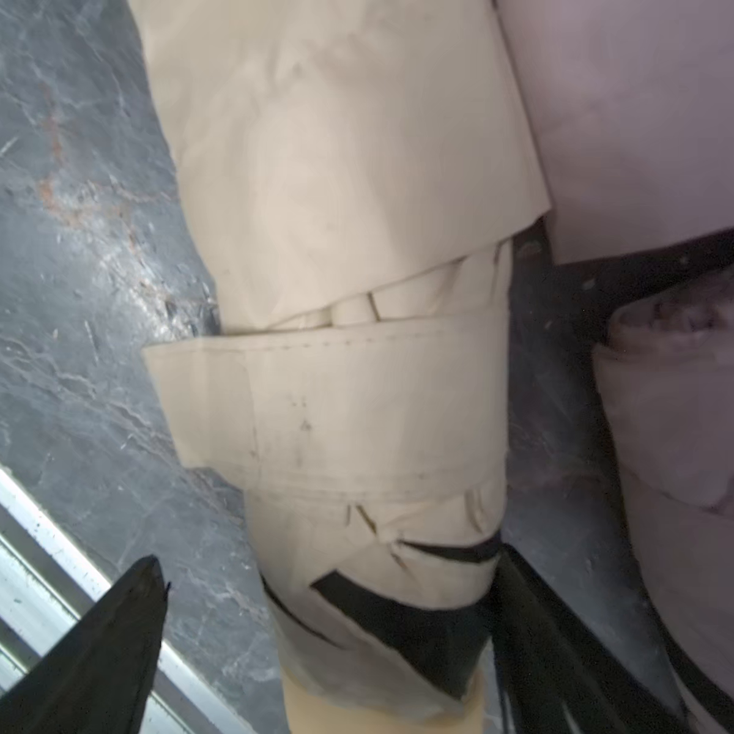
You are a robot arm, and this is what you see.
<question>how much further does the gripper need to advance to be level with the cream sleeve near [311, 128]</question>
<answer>1.5 centimetres.</answer>
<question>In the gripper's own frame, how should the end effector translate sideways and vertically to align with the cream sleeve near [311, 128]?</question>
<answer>Left: 0.2 centimetres, up: 8.9 centimetres.</answer>
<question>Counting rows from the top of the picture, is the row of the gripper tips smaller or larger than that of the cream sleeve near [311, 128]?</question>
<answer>Larger.</answer>
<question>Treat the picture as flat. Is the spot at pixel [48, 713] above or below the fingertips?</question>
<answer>Below.</answer>
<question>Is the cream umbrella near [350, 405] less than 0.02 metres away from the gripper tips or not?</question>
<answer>No.</answer>
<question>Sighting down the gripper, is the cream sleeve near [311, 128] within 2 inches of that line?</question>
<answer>No.</answer>
